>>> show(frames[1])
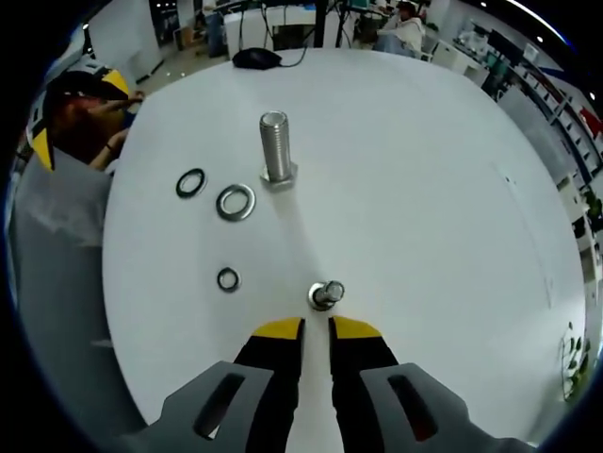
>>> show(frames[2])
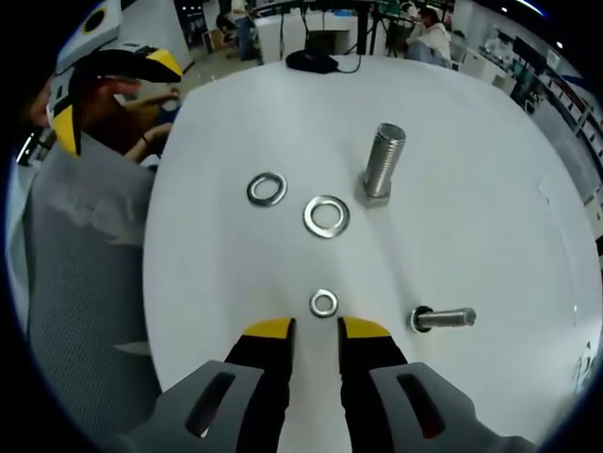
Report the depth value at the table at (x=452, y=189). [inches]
6.3 inches
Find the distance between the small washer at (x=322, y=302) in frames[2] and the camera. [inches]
5.1 inches
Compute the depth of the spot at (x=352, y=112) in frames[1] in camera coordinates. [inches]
8.7 inches
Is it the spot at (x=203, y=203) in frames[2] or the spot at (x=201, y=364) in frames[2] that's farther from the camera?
the spot at (x=203, y=203) in frames[2]
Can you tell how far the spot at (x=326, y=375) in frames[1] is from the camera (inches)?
4.5 inches
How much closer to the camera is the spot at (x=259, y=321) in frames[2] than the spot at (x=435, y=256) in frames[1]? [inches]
1.0 inches
